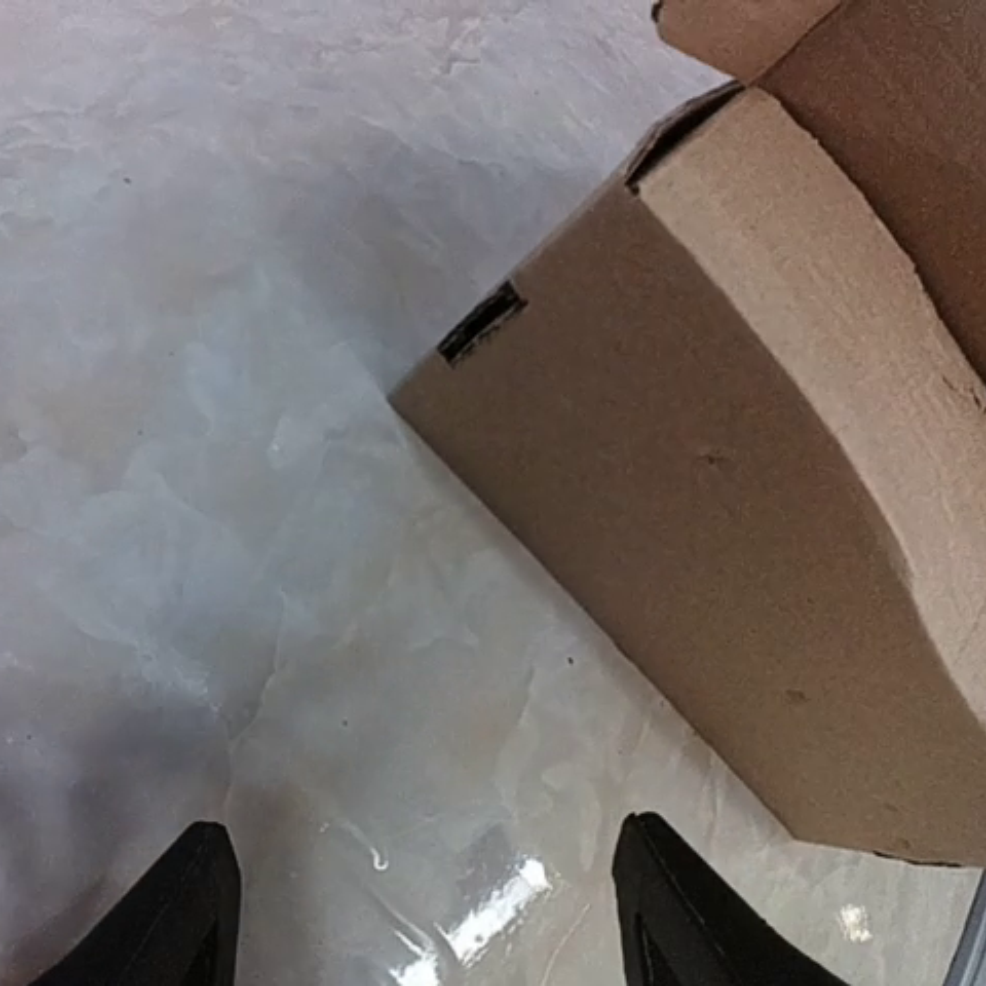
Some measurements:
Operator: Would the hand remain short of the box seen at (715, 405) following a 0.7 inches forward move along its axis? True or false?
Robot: True.
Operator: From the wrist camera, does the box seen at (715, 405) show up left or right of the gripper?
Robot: Right.
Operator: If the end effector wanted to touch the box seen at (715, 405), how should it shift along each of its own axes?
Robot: 1.7 inches right; 2.1 inches up; 1.4 inches forward.
